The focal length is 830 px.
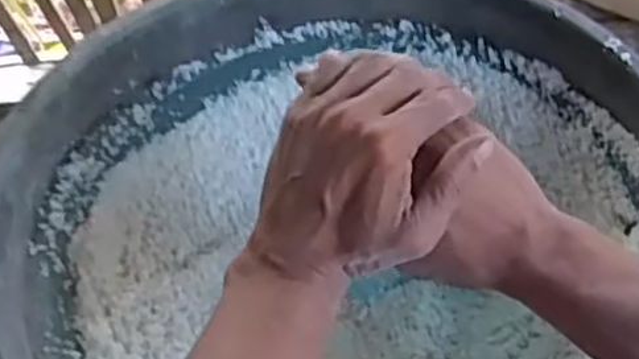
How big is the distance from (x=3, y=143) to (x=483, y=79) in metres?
0.330

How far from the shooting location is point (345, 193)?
1.345 feet

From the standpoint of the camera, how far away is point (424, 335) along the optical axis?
0.559 m

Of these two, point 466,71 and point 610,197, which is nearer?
point 610,197

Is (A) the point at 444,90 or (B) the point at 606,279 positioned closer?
(B) the point at 606,279

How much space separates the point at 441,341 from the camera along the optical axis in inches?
22.21

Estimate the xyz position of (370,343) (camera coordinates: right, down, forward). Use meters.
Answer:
(0.037, 0.116, 0.582)

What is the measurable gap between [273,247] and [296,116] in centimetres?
6.7

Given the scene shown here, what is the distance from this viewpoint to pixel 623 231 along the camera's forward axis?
55.3 centimetres

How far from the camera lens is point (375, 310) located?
59.9 cm

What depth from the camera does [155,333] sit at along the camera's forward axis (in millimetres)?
564

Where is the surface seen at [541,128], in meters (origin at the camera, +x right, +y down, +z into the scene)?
(0.168, -0.039, 0.608)

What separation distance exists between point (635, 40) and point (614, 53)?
302mm

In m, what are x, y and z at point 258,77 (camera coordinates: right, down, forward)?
(-0.044, -0.078, 0.663)

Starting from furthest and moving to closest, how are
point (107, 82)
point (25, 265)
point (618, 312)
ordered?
point (107, 82)
point (25, 265)
point (618, 312)

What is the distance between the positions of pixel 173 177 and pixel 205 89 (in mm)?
70

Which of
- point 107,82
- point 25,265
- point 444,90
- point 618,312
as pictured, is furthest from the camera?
point 107,82

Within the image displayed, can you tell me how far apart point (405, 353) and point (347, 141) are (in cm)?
20.6

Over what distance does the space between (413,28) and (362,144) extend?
0.888 ft

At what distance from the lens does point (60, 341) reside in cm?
51.4

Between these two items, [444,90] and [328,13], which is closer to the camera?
[444,90]

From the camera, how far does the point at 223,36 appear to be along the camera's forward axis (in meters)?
0.639

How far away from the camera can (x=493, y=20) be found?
619 millimetres
